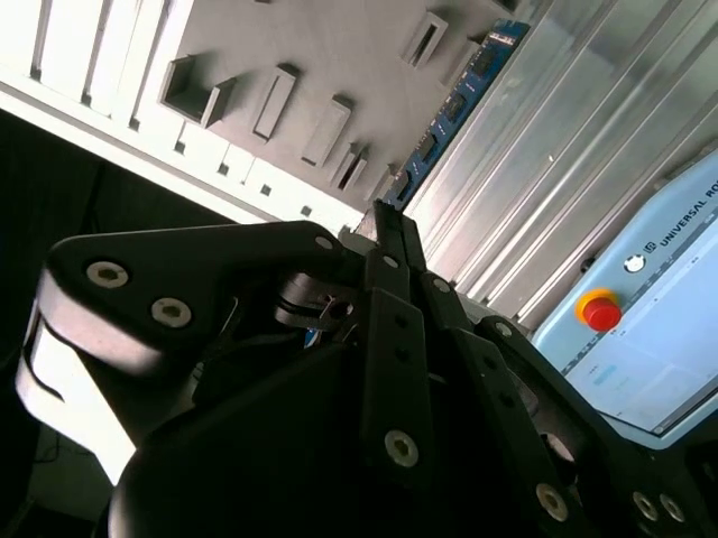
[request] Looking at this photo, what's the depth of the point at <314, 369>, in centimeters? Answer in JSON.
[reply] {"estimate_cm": 8.2}
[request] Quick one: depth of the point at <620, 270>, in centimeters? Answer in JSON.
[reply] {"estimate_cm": 37.9}
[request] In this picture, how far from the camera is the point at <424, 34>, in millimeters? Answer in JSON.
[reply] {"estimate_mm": 300}
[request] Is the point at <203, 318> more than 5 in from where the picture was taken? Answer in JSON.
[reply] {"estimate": false}
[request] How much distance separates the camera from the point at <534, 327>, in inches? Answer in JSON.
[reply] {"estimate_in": 17.9}
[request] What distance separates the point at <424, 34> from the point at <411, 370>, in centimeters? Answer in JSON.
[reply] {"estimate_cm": 28.1}
